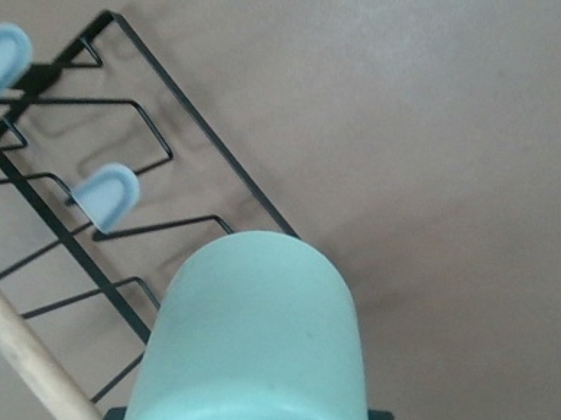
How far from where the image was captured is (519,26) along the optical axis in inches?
12.24

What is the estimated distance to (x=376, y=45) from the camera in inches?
12.98

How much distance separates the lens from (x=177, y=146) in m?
0.37

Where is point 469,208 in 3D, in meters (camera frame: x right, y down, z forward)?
(0.113, -0.001, 0.334)

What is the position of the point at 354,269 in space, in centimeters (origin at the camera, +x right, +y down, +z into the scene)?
(4.8, 3.8, 35.5)

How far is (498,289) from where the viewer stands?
0.34 m

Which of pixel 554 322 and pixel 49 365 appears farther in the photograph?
pixel 554 322

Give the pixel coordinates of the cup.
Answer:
(245, 417)

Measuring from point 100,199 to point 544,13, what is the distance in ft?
0.83

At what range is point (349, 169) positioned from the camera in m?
0.35

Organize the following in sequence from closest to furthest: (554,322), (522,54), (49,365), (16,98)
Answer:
(49,365) < (522,54) < (554,322) < (16,98)

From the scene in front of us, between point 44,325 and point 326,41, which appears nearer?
point 326,41

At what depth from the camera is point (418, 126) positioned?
1.090ft

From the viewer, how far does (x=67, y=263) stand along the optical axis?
402 millimetres

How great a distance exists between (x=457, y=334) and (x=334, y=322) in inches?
9.10

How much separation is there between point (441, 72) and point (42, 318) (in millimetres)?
326

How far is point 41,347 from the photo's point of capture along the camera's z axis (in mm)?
205

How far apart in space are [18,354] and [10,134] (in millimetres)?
237
